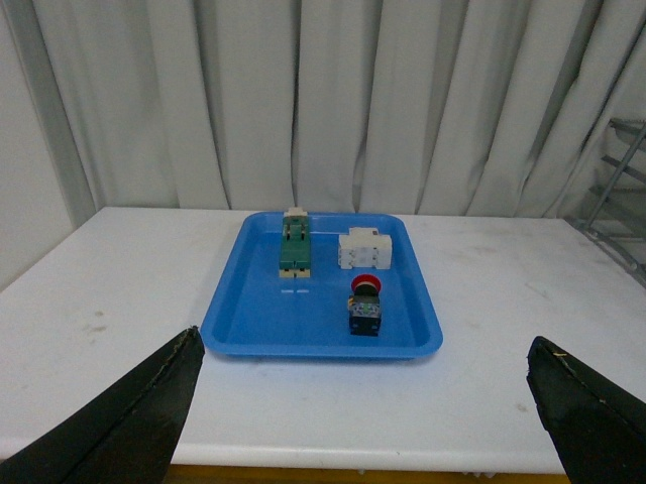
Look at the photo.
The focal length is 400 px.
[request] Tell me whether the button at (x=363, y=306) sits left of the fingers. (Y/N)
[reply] N.
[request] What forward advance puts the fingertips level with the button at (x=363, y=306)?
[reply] 30.0 centimeters.
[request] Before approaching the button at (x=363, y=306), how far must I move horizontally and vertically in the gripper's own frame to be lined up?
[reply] Right by 4.0 centimeters, down by 22.7 centimeters.
